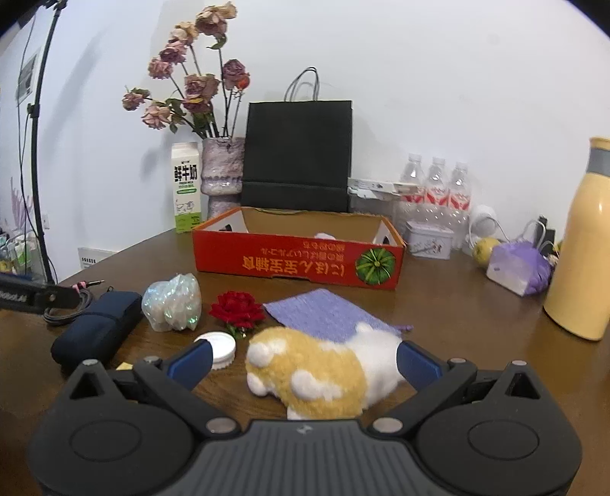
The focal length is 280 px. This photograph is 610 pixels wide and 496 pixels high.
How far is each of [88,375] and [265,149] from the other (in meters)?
0.640

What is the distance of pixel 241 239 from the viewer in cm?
41.6

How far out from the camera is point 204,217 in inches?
29.20

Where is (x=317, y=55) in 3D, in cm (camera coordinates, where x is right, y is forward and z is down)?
(3.2, 58.9, -58.9)

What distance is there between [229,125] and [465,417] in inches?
33.21

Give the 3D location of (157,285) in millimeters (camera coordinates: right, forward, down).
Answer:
(-162, 281, 10)

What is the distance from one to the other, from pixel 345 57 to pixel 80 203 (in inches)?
48.50

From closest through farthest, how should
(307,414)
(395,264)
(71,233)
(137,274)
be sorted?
(307,414), (395,264), (137,274), (71,233)

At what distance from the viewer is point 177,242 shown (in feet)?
1.993

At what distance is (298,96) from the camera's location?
648 millimetres

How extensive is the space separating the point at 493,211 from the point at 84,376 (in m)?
0.772

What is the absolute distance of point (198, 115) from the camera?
23.80 inches

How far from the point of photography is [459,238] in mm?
646

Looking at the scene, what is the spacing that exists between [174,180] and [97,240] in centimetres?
72.5

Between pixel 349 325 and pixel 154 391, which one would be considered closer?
pixel 154 391

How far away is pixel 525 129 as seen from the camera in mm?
515

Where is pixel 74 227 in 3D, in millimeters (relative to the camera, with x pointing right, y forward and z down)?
(-1129, 1033, -237)

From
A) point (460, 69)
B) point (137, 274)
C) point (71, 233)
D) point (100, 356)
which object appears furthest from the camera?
point (71, 233)

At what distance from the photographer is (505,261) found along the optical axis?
44.2 centimetres

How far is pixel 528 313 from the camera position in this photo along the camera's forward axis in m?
0.356

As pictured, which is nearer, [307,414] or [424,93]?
[307,414]

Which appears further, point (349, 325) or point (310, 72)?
point (310, 72)

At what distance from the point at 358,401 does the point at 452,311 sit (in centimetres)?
26.0
